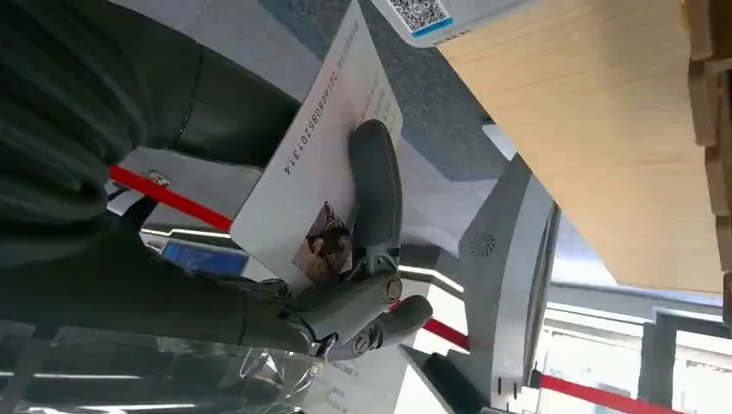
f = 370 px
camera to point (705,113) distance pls From the lens, point (705,113) is about 3.8 in away.
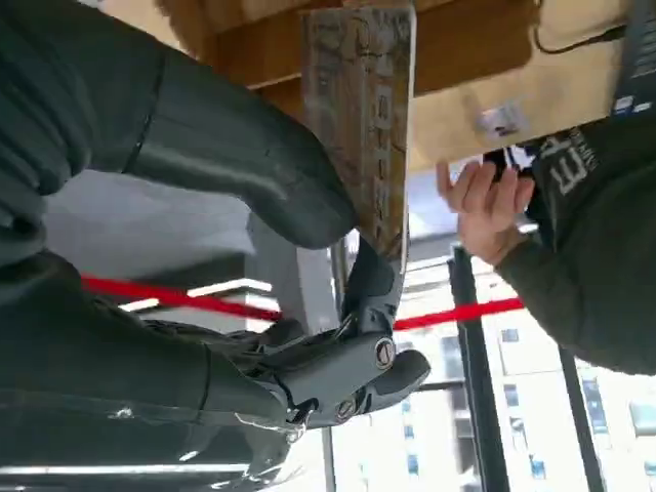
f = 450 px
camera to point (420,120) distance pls From the lens, point (420,120) is about 21.9 in away.
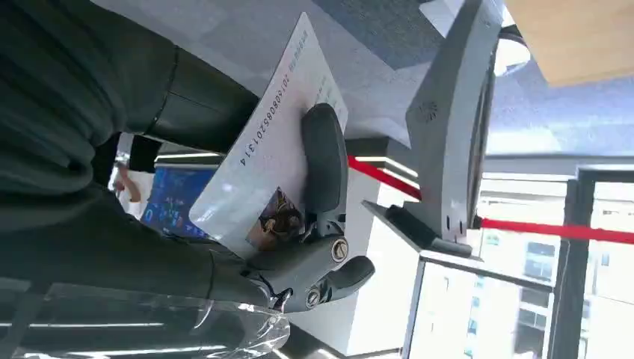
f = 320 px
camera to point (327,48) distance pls From the lens, point (327,48) is about 74.2 in away.
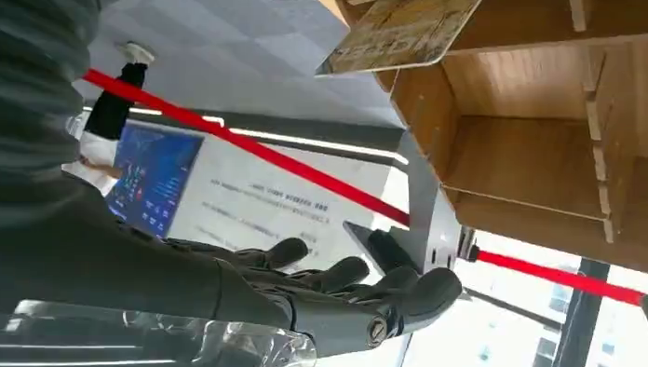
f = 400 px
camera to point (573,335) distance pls From the lens, point (573,335) is about 111.5 in away.
